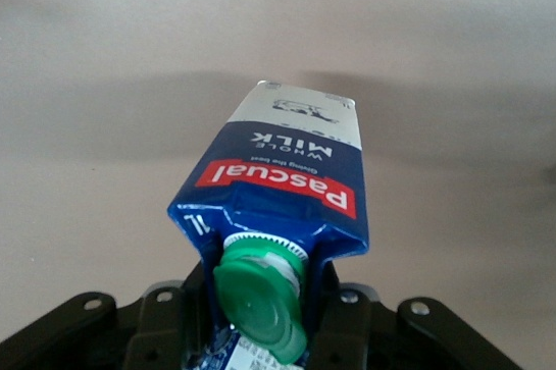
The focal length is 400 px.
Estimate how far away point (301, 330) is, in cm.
11.7
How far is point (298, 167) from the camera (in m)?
0.151
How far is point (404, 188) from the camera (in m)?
0.436
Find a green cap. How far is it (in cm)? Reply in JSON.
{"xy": [259, 273], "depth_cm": 11.4}
